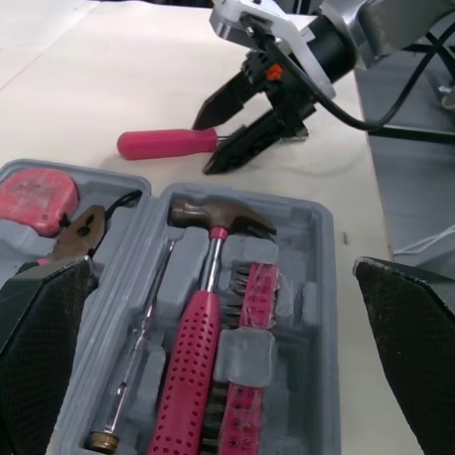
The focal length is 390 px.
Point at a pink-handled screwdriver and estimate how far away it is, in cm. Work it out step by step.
Position in the image: (170, 143)
Opposite edges: (117, 146), (217, 142)
Span in pixels = √((217 − 117)² + (146 − 142)²) = 100 px
True span ≈ 8.9 cm
Distance = focal length × true span / span in pixels = 390 × 8.9 / 100 = 34.7 cm
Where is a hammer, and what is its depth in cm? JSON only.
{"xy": [172, 451], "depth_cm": 16.4}
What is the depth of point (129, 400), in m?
0.19
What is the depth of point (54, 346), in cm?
7.6
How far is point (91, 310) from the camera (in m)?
0.21
